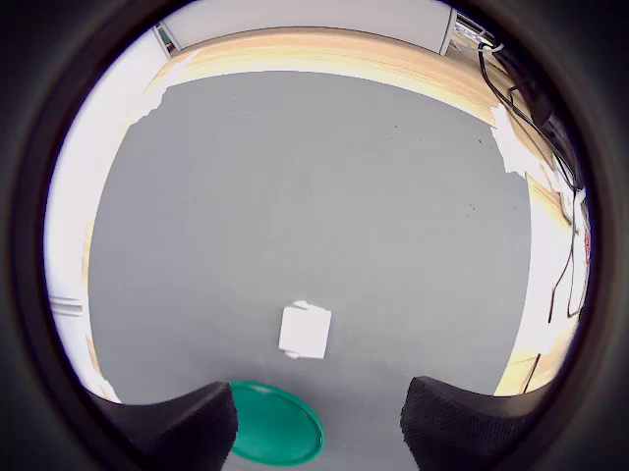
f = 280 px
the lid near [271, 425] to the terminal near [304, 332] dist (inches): 2.9
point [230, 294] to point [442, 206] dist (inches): 5.4
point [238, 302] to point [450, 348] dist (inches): 5.2
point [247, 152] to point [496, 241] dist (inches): 7.0
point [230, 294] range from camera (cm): 15.4
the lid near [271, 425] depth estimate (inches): 5.3
